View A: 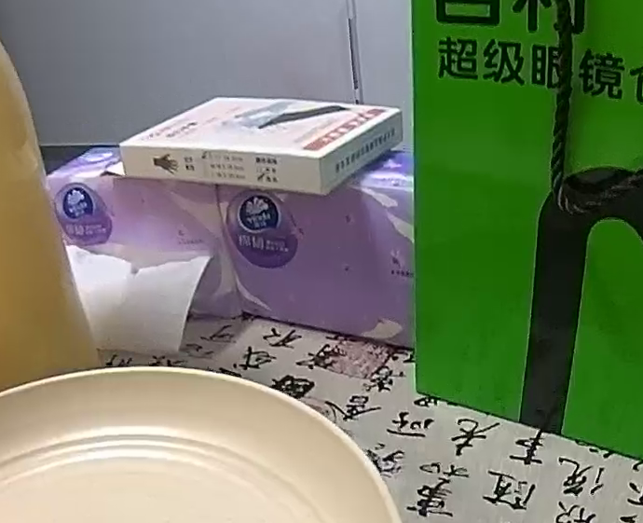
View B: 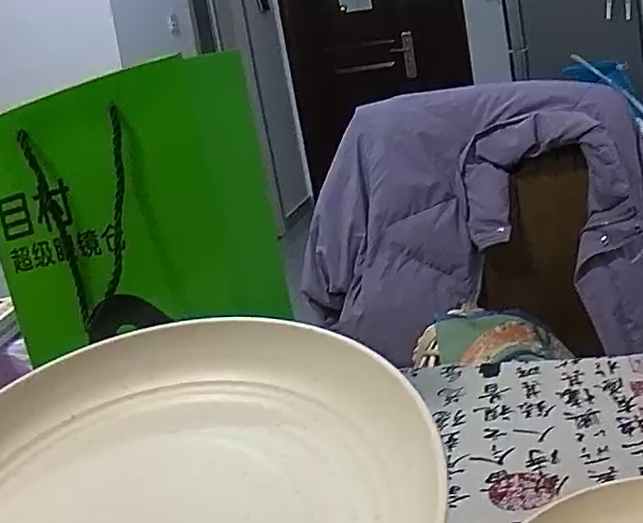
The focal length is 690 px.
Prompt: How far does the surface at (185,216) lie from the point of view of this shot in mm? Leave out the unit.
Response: 419

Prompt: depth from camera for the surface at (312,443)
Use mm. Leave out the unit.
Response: 201

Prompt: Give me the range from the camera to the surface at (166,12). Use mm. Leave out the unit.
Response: 3117

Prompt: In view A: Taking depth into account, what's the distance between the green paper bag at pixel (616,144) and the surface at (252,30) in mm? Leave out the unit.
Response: 2817

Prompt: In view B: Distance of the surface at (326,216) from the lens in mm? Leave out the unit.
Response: 1143

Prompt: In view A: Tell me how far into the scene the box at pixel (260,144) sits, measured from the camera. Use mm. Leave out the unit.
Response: 362

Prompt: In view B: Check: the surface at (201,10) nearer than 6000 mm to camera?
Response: yes

